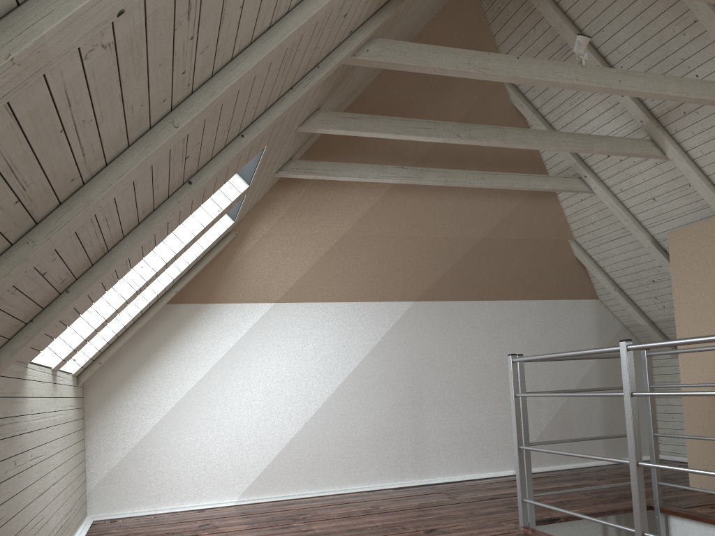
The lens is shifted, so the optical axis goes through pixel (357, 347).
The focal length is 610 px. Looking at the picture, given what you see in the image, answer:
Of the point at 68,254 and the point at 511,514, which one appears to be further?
the point at 511,514

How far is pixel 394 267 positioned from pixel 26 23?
358 cm

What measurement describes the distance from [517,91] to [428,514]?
8.41 feet

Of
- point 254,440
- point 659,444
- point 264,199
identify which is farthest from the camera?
point 659,444

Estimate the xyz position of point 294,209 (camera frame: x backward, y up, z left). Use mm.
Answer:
(-3778, 854, 389)

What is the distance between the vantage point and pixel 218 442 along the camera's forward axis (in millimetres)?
3912

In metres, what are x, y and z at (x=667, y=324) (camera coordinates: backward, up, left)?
(-4.56, 0.18, -2.30)

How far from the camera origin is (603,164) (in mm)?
3759

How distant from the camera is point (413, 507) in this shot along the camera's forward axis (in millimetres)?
3529

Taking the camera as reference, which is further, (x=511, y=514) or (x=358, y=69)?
(x=511, y=514)

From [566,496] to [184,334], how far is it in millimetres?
2526

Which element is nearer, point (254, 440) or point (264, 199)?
point (264, 199)

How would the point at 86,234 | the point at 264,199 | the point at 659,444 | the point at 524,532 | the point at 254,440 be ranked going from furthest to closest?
the point at 659,444, the point at 254,440, the point at 264,199, the point at 524,532, the point at 86,234

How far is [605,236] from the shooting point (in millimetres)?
4263

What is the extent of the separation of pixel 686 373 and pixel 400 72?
2.44 metres

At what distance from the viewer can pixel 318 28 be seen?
1.72 m

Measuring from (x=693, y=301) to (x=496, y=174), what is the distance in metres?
1.38

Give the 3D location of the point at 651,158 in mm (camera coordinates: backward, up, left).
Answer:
(-3497, 1077, -1672)

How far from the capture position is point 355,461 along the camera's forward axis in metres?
4.17

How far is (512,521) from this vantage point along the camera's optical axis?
3.03m

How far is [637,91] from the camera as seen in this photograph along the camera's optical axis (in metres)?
2.57

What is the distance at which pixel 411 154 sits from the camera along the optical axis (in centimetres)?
380

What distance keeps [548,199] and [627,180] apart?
0.61 meters
